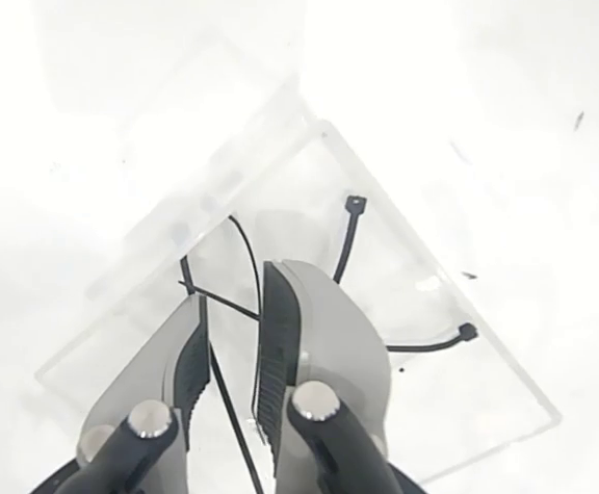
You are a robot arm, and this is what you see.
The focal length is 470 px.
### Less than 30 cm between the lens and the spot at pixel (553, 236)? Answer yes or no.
yes

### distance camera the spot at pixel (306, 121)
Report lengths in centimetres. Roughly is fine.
13 cm

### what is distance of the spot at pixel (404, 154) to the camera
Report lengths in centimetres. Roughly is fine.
13 cm

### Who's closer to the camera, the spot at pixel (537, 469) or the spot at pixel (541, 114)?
the spot at pixel (541, 114)

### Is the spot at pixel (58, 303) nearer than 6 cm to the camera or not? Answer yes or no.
no

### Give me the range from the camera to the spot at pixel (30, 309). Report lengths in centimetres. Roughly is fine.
15 cm

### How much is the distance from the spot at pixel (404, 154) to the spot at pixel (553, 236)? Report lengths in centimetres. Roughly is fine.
5 cm

